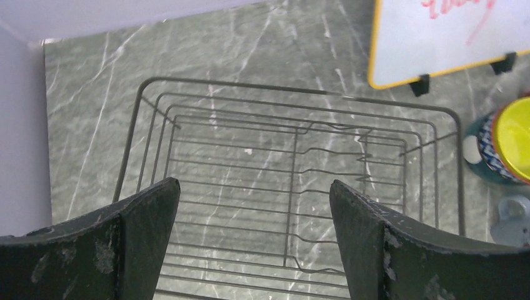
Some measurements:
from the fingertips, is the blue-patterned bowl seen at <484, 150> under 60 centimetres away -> yes
